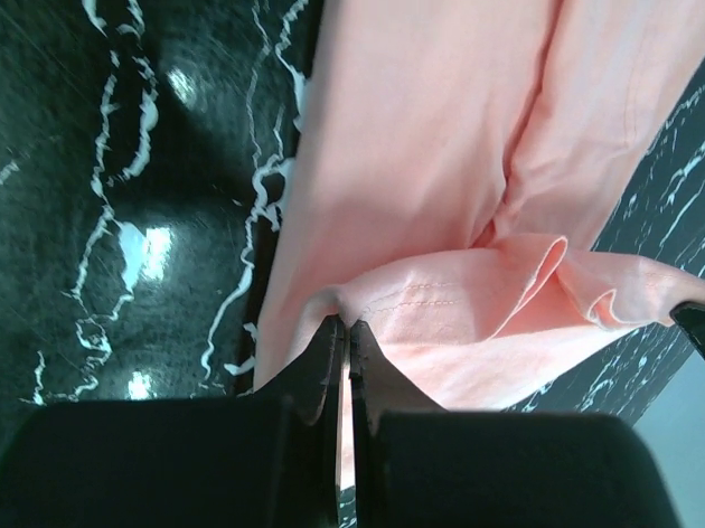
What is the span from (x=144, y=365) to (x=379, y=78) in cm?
14.4

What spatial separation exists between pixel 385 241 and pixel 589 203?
13.7 centimetres

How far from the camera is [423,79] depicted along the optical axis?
16.4 centimetres

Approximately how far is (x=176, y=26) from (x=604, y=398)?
59.4 cm

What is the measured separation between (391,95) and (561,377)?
14.23 inches

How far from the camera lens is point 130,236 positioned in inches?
5.76

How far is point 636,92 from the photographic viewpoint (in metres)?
0.219

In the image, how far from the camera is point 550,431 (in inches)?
1.28

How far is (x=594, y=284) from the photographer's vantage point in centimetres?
19.5

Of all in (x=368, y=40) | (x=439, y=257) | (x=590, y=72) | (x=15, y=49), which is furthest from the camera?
(x=590, y=72)

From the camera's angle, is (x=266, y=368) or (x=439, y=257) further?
(x=266, y=368)

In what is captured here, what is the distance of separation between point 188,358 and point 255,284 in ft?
0.142

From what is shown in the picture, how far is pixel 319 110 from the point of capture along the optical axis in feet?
0.500

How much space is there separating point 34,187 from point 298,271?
91 millimetres

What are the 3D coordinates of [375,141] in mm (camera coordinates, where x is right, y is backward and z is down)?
(9, -167, -47)

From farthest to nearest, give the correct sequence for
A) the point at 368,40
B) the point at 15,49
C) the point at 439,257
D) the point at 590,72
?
the point at 590,72 → the point at 439,257 → the point at 368,40 → the point at 15,49

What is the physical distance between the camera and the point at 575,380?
1.455 ft

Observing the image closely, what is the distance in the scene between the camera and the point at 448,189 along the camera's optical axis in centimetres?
19.5

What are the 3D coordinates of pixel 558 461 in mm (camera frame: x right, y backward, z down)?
(15, -31, 14)

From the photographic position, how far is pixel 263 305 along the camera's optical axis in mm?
189

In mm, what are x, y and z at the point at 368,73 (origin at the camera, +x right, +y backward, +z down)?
(6, -152, -66)

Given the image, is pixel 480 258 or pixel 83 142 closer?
pixel 83 142
